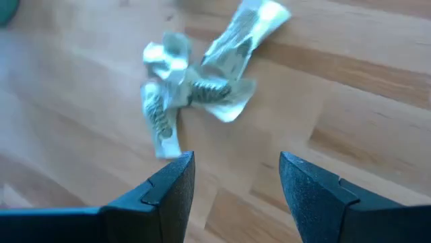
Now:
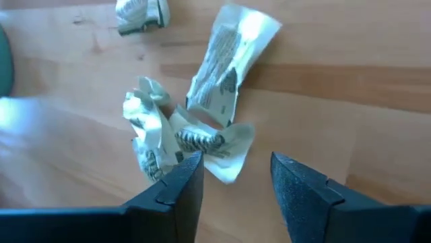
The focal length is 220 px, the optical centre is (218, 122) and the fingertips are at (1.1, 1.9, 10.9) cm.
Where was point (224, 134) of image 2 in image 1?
[232, 86]
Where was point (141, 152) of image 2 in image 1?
[149, 97]
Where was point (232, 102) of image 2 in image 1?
[242, 64]
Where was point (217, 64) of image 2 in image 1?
[237, 33]
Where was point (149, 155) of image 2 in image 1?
[157, 99]
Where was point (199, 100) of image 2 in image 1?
[217, 57]
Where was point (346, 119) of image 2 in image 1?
[321, 89]
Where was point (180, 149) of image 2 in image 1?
[191, 94]
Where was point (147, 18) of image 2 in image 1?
out of view
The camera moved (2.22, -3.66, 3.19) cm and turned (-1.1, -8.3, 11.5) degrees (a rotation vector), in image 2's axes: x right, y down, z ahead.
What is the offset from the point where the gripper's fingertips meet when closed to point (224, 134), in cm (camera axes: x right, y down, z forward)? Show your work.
Match in image 1: (232, 86)
Lens distortion: small
Without the rotation = (232, 86) rotated by (1.1, 8.3, -11.5) degrees = (256, 76)
Disparity in y = 76 - 134 = -58 px
Pixels from centre = 76 - 122 = -46 px
Depth = (focal length * move down - pixels from centre * move ahead) / disparity = (220 * (-3.66) - (-46) * 3.19) / (-58) = (-805.2 - (-146.74)) / (-58) = -658.46 / (-58) = 11.4 cm
Right of the camera = (x - centre x) * depth / focal length = (224 - 218) * 11.4 / 220 = 0.3 cm
Down from the camera = (y - centre y) * depth / focal length = (134 - 122) * 11.4 / 220 = 0.6 cm
Offset = (right, down, depth) - fingertips = (0.3, 0.6, 11.4) - (1.1, 1.9, 10.9) = (-0.8, -1.3, 0.5) cm
Would closing now pinch that exact spot? maybe
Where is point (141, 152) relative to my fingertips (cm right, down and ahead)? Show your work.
Match in image 1: (149, 97)
Lens distortion: small
Without the rotation = (149, 97) rotated by (1.1, 8.3, -11.5) degrees = (179, 104)
Disparity in y = 104 - 152 = -48 px
Pixels from centre = 104 - 122 = -18 px
Depth = (focal length * move down - pixels from centre * move ahead) / disparity = (220 * (-3.66) - (-18) * 3.19) / (-48) = (-805.2 - (-57.42)) / (-48) = -747.78 / (-48) = 15.6 cm
Right of the camera = (x - centre x) * depth / focal length = (141 - 218) * 15.6 / 220 = -5.5 cm
Down from the camera = (y - centre y) * depth / focal length = (152 - 122) * 15.6 / 220 = 2.1 cm
Offset = (right, down, depth) - fingertips = (-5.5, 2.1, 15.6) - (1.1, 1.9, 10.9) = (-6.6, 0.2, 4.7) cm
Would closing now pinch that exact spot? no
